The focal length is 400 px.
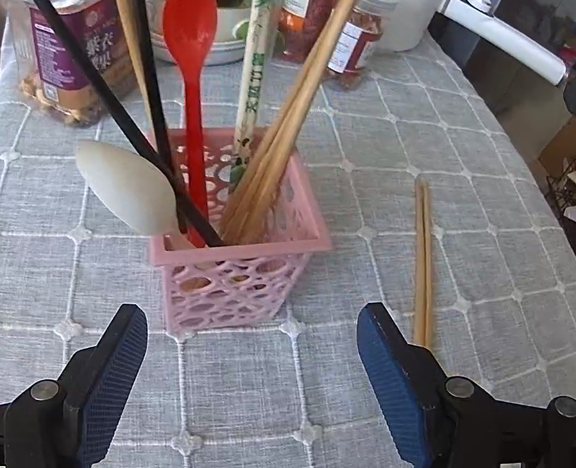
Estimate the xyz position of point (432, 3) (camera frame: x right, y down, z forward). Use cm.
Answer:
(19.2, -28.9, 41.7)

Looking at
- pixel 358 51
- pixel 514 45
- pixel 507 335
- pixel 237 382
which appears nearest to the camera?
pixel 237 382

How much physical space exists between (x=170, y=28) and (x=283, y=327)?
189mm

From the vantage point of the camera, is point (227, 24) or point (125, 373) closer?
point (125, 373)

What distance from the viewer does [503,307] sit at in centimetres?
30.6

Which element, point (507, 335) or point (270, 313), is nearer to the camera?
point (270, 313)

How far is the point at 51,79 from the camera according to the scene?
9.83 inches

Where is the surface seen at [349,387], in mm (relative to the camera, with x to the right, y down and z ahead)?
(41, 100, 241)

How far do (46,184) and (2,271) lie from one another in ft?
0.255

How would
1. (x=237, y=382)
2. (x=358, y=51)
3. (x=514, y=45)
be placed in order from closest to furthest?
(x=237, y=382) → (x=358, y=51) → (x=514, y=45)

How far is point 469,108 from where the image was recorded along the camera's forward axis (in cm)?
46.2

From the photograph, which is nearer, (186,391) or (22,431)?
(22,431)

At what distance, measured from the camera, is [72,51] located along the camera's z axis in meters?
0.118

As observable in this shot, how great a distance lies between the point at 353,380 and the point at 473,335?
11.3 centimetres

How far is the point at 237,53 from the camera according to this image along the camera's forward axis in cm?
36.3

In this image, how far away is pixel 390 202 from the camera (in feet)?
1.111

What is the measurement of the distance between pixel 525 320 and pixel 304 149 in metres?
0.258

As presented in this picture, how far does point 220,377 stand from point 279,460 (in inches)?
2.46

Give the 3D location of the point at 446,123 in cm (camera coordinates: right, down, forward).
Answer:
(19.0, -12.7, 42.9)

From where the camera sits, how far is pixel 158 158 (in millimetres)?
163

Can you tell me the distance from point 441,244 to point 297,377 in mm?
176

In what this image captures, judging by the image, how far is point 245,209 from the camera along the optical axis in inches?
8.29

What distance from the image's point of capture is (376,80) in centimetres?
43.6
